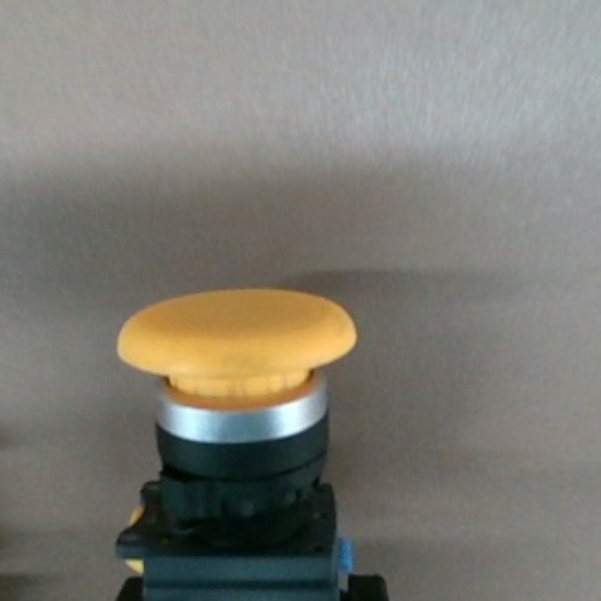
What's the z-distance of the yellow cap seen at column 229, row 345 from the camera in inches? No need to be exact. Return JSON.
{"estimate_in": 5}

